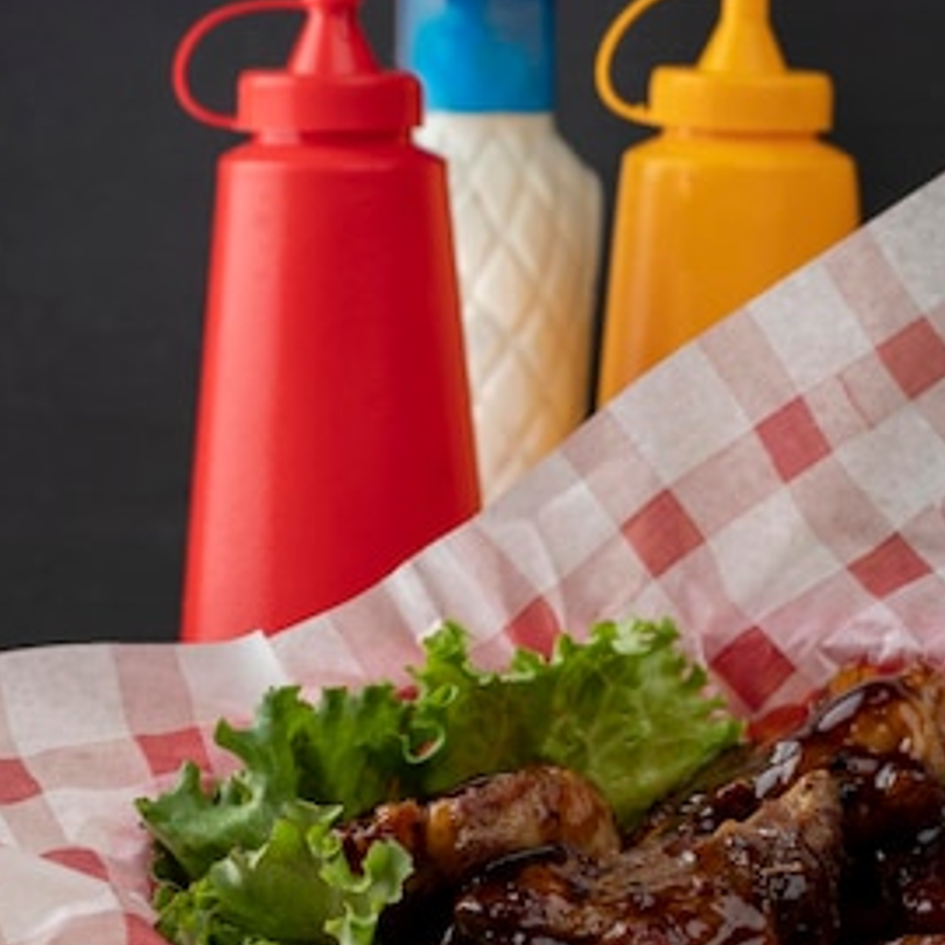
Distance of point (288, 295) relative to the white squeeze bottle near (505, 152)? (in centimeters) Round it. Number only.
10

Tell which is farther away: the curly lettuce near (383, 754) or the yellow squeeze bottle near (719, 169).
yellow squeeze bottle

Where along the depth axis is the white squeeze bottle near (505, 152), counting from the camera? (in centimeters) Round it. Number only.
130

